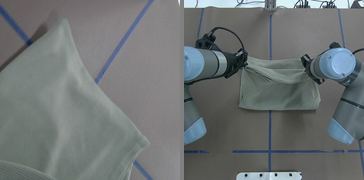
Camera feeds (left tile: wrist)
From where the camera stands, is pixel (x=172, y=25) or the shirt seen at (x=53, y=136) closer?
shirt seen at (x=53, y=136)
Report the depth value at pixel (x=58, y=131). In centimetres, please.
34.3
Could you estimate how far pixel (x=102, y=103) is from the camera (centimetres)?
41.3
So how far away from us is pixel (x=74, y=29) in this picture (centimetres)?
41.5
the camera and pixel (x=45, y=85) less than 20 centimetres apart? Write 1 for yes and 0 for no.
0
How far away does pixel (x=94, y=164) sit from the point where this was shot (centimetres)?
38.4
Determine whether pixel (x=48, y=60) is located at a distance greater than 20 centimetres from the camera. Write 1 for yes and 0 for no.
1
